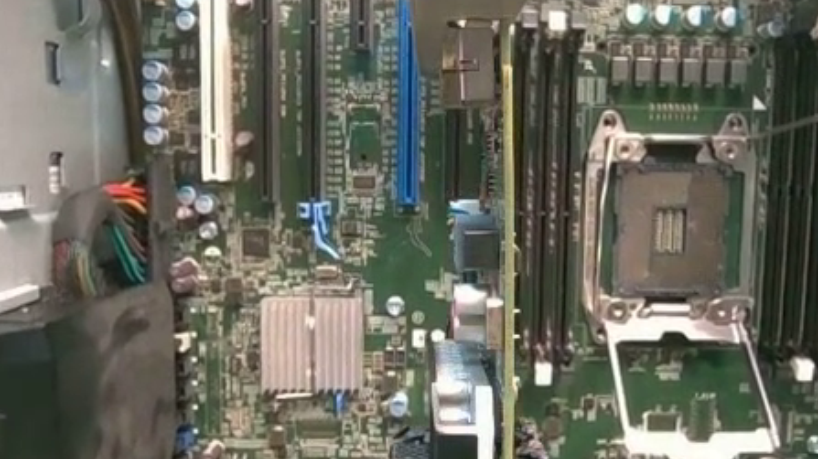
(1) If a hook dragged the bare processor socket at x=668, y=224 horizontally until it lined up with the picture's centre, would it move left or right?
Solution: left
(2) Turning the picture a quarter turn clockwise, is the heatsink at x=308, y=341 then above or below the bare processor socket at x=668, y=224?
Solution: above
